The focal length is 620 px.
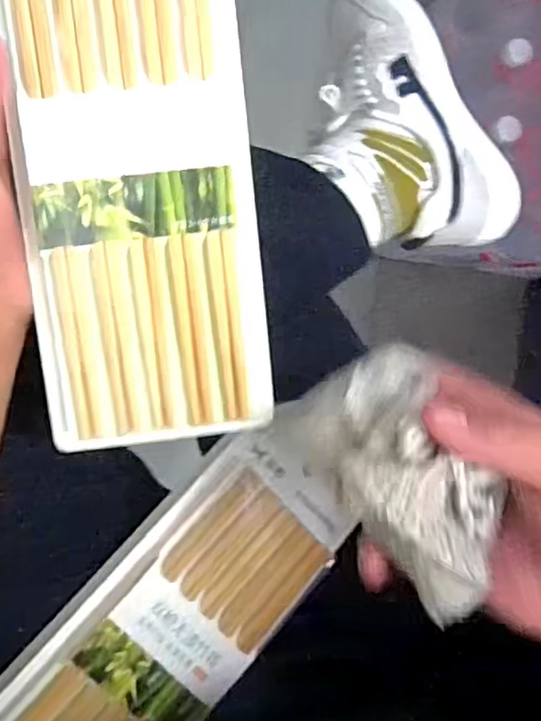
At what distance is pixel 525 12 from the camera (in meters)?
0.76

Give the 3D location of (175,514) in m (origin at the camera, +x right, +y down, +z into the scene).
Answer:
(-0.060, 0.092, 0.401)

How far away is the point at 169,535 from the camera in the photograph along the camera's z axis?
39.4 centimetres

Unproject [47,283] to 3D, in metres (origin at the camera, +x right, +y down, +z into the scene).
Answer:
(-0.104, -0.037, 0.280)

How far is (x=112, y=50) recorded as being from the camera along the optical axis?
0.25 metres

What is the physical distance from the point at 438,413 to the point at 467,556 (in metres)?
0.06

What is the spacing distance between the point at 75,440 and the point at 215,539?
5.06 inches

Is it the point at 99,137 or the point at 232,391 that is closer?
the point at 99,137

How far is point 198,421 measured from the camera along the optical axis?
309mm

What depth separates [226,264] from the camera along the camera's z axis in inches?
11.26

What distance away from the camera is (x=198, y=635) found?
39.9 centimetres

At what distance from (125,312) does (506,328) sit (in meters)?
0.93

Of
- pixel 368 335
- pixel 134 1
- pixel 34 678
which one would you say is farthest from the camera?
pixel 368 335

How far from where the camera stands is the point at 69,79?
0.825ft

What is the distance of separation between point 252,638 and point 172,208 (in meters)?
0.28

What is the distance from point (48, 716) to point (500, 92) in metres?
0.84

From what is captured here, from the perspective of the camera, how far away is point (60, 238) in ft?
0.89

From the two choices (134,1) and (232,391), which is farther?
(232,391)

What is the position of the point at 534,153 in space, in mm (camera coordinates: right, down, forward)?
(354, -283, 832)

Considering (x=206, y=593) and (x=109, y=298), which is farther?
(x=206, y=593)

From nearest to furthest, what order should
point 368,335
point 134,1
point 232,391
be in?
point 134,1
point 232,391
point 368,335

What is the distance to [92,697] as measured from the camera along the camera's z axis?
379 millimetres

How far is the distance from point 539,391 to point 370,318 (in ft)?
0.97
